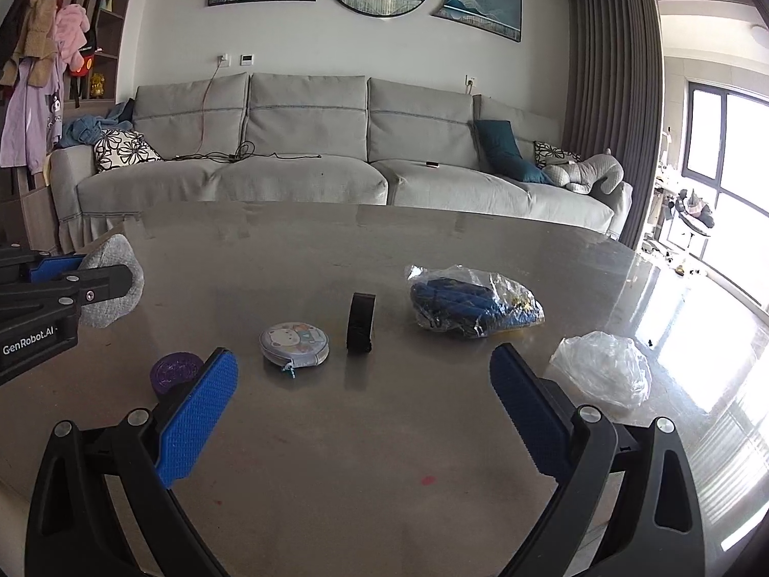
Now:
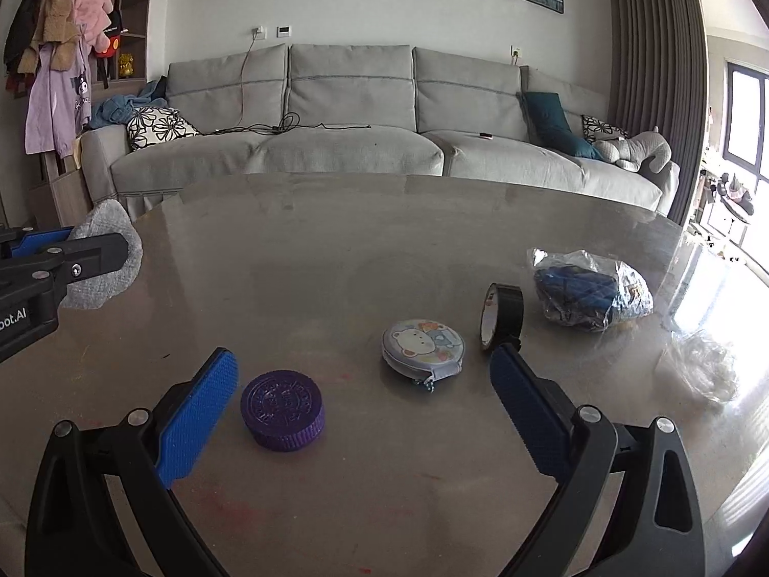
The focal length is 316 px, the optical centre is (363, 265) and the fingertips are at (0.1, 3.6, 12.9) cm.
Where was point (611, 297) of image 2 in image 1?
[483, 306]
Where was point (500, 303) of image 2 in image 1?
[354, 309]
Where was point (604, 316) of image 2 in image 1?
[474, 323]
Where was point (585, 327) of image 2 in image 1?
[459, 334]
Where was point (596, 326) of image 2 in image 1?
[468, 333]
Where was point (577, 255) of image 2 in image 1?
[455, 269]
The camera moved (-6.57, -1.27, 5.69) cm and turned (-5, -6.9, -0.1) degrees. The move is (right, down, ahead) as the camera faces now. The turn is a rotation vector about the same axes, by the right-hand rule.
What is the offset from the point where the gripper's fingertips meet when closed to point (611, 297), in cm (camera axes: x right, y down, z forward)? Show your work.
In image 1: (483, 306)
Lens distortion: too large to triangulate
Depth ≈ 20.1 cm
Right of the camera ≈ 20.8 cm
Down from the camera ≈ 2.7 cm
Offset = (right, down, depth) − fingertips = (20.8, 2.7, 20.1) − (0.1, 3.6, 12.9) = (20.7, -0.9, 7.2) cm
Between the fingers? no
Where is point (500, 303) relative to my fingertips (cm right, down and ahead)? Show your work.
In image 1: (354, 309)
Lens distortion: too large to triangulate
Depth ≈ 18.5 cm
Right of the camera ≈ 8.7 cm
Down from the camera ≈ 2.4 cm
Offset = (right, down, depth) − fingertips = (8.7, 2.4, 18.5) − (0.1, 3.6, 12.9) = (8.6, -1.2, 5.6) cm
Between the fingers? no
